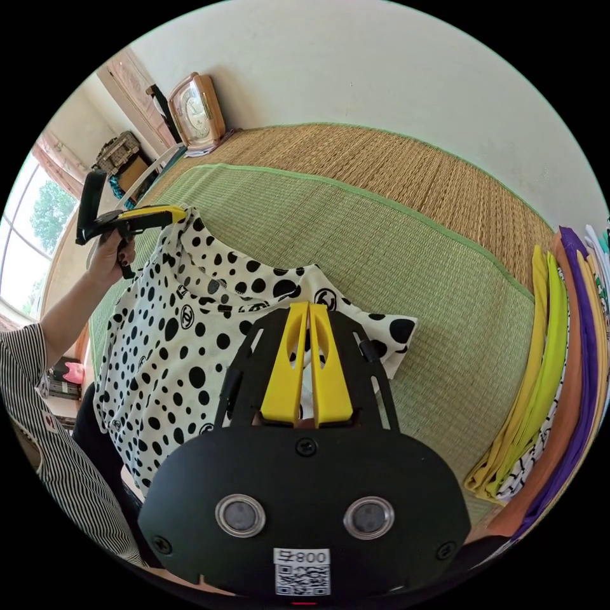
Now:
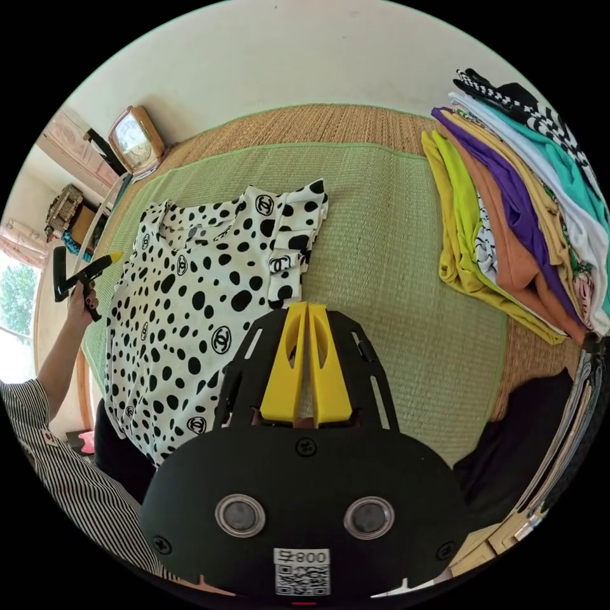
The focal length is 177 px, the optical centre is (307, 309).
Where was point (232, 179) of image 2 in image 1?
[284, 225]
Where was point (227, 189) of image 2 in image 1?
[273, 240]
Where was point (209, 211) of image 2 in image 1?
[240, 267]
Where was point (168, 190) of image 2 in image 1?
[208, 192]
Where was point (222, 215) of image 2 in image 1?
[256, 287]
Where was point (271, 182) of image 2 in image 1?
[337, 261]
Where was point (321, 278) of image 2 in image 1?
hidden
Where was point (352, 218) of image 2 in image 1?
[424, 392]
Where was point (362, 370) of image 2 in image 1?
on the gripper
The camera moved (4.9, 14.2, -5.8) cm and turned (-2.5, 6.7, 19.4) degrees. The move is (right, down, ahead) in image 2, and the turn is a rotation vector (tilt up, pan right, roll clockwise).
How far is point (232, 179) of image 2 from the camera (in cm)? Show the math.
Same point in image 1: (284, 225)
Lens distortion: too large to triangulate
Depth by eye ≈ 26.1 cm
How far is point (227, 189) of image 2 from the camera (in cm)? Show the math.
Same point in image 1: (273, 240)
Lens distortion: too large to triangulate
Depth by eye ≈ 25.8 cm
